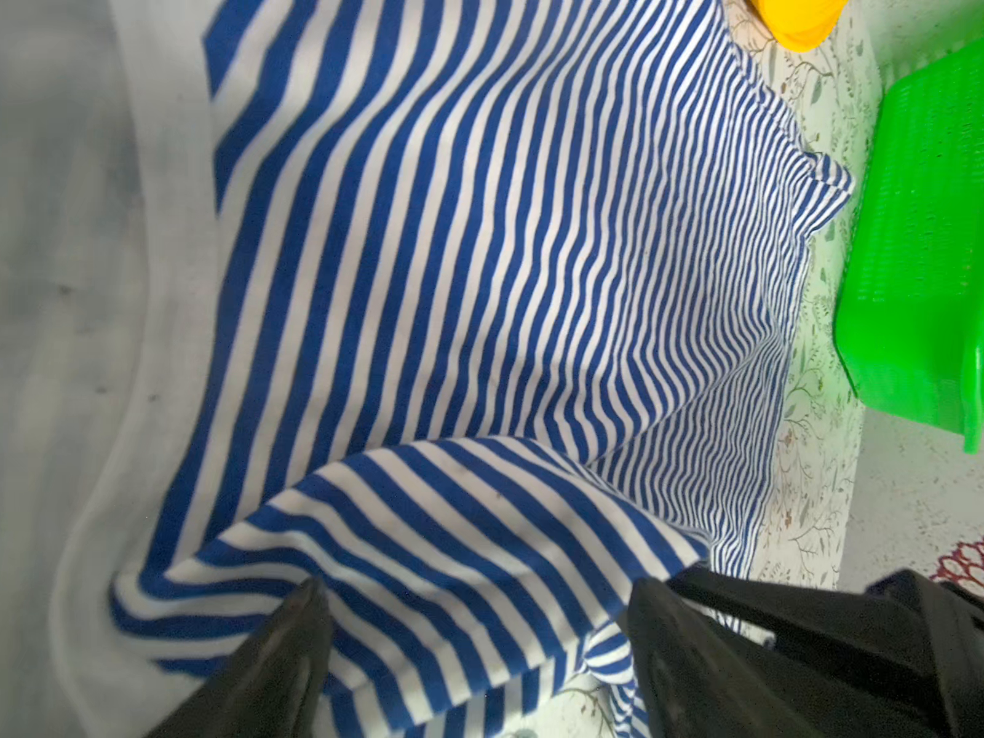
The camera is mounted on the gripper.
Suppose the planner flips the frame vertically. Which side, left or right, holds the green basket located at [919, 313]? Right
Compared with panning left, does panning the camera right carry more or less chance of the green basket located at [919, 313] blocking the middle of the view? More
